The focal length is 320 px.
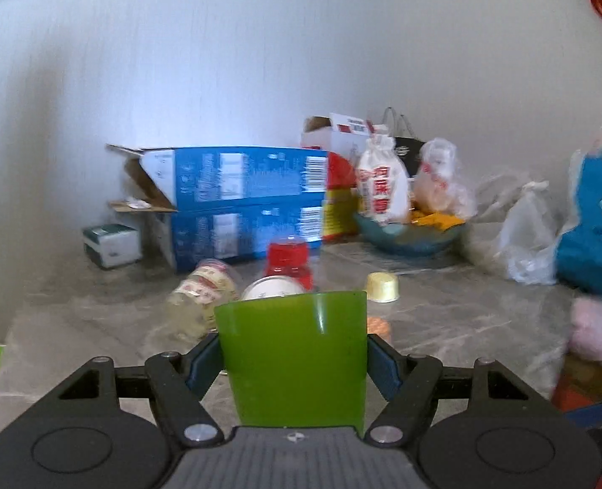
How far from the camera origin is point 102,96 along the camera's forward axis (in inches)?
21.49

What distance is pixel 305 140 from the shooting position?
0.90 meters

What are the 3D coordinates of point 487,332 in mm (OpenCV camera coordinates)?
(232, 104, 329)

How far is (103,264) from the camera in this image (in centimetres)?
50.2

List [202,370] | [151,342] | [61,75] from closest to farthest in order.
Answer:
[202,370], [151,342], [61,75]

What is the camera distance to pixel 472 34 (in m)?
0.76

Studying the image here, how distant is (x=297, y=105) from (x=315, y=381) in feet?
2.92

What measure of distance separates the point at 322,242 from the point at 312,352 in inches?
23.55

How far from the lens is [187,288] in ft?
1.00

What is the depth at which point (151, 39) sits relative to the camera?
1.889 ft

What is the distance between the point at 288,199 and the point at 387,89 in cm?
79.3

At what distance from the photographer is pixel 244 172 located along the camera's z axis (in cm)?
52.3

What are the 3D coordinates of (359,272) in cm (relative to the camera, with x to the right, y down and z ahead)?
(9.8, 4.7, 52.5)

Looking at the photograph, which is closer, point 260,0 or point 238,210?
point 238,210

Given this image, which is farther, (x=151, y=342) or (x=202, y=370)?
(x=151, y=342)

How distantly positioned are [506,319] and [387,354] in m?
0.35

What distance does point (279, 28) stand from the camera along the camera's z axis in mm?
771

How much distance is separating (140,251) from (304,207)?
0.34 meters

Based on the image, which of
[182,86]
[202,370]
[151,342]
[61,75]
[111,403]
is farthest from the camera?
[182,86]

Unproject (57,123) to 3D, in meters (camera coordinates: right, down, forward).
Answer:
(-0.524, -0.279, 0.493)

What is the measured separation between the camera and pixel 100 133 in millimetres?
566

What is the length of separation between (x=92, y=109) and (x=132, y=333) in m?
0.54
